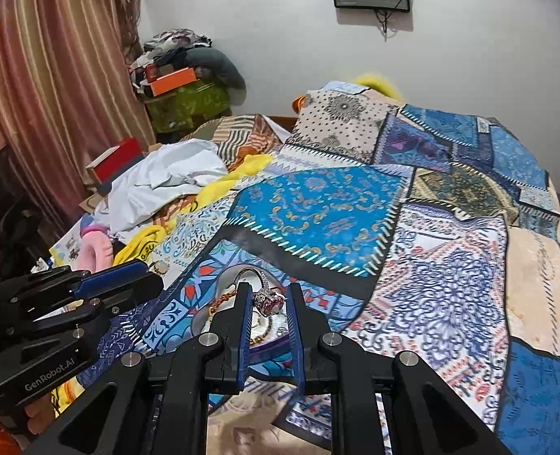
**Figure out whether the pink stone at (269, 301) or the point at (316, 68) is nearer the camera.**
The pink stone at (269, 301).

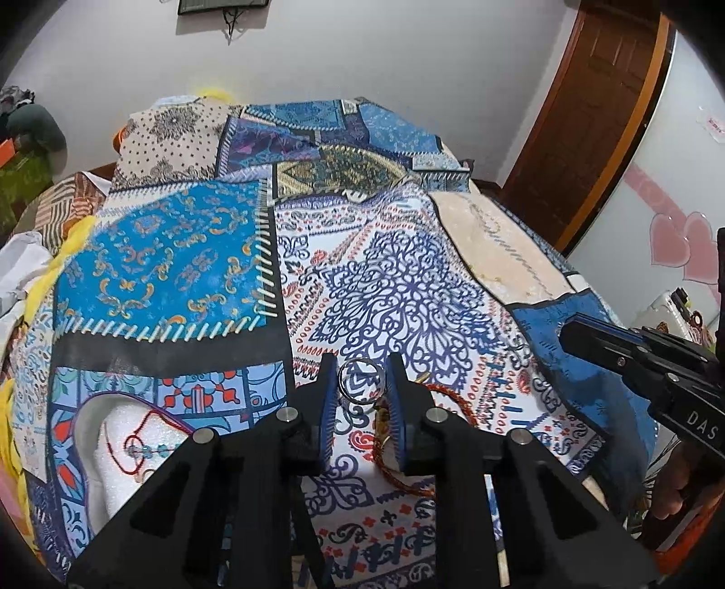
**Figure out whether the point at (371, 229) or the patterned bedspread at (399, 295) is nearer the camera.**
The patterned bedspread at (399, 295).

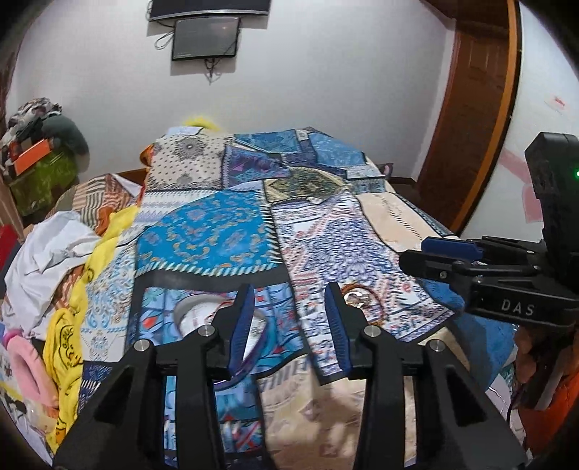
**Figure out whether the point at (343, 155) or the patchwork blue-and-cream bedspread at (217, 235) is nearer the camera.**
The patchwork blue-and-cream bedspread at (217, 235).

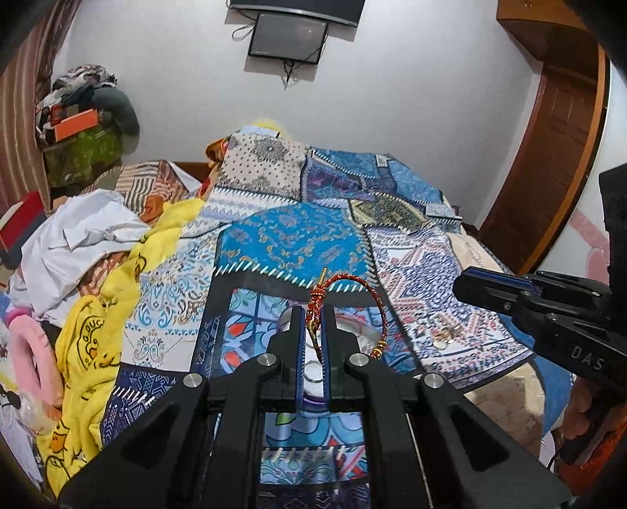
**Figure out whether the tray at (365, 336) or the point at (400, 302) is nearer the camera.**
The tray at (365, 336).

